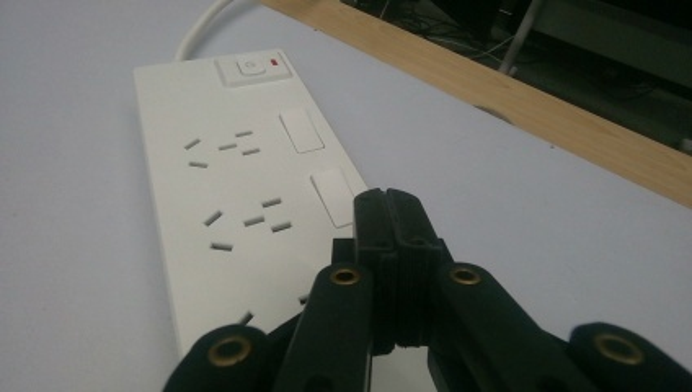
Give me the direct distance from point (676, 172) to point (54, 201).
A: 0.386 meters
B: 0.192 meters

A

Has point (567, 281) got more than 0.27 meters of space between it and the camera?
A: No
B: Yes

A

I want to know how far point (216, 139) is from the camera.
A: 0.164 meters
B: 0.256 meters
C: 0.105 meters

A

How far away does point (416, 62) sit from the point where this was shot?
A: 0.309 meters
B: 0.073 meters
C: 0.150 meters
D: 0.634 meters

A

